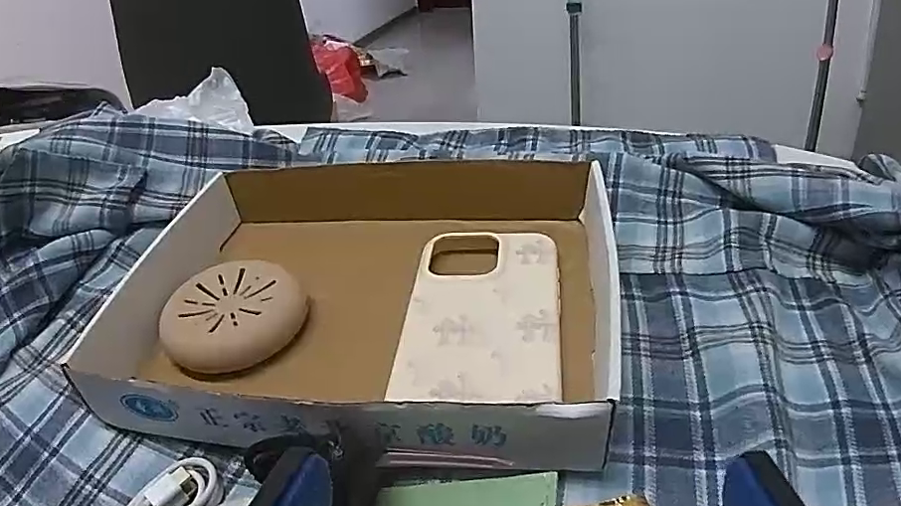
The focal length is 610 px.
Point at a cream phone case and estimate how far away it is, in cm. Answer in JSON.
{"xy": [476, 336], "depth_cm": 27.2}
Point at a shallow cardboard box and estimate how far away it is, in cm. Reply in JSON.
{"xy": [350, 229], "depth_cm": 36.5}
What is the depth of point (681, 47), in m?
1.29
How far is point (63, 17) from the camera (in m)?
1.33
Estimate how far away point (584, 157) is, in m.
0.40
